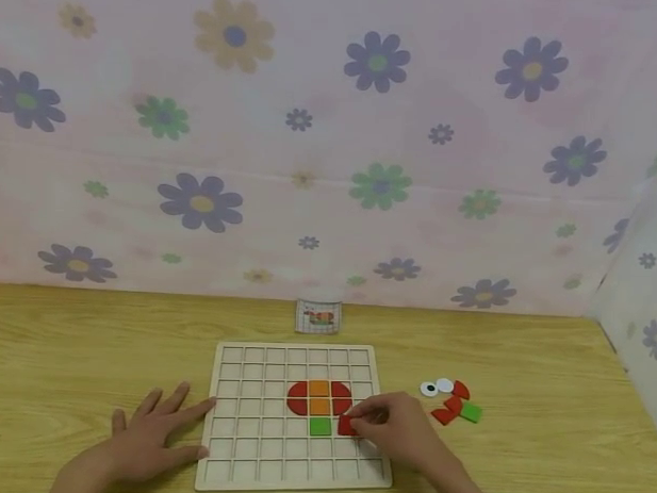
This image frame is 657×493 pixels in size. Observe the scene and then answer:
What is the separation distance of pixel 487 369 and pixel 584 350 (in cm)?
18.2

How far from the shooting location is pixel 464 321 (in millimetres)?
793

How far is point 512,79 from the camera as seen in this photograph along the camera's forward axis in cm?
50.7

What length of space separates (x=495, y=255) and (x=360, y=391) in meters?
0.280

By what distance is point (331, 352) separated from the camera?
0.706m

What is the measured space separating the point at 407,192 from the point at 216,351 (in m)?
0.351

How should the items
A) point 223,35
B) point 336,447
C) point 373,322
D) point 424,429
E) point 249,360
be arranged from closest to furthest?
point 223,35 → point 424,429 → point 336,447 → point 249,360 → point 373,322

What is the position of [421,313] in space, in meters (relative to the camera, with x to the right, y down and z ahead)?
(0.151, 0.120, 0.794)

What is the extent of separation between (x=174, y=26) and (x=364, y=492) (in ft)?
1.821

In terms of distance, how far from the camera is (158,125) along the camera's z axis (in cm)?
53.1

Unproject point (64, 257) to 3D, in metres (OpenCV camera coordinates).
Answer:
(-0.355, 0.018, 0.692)

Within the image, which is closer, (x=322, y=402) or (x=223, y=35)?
(x=223, y=35)

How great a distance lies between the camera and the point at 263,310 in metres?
0.761

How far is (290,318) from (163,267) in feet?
0.650

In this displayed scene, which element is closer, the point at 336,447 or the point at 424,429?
the point at 424,429

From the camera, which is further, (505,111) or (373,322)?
(373,322)

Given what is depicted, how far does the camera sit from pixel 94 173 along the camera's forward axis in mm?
582

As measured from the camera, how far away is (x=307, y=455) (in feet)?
1.905

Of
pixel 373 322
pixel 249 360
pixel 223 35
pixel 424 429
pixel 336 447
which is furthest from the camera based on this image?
pixel 373 322

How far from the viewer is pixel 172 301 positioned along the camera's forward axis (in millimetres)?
762

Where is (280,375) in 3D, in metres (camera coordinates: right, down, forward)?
(-0.064, 0.193, 0.666)

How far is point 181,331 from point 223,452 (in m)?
0.213

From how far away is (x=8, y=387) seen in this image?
610mm
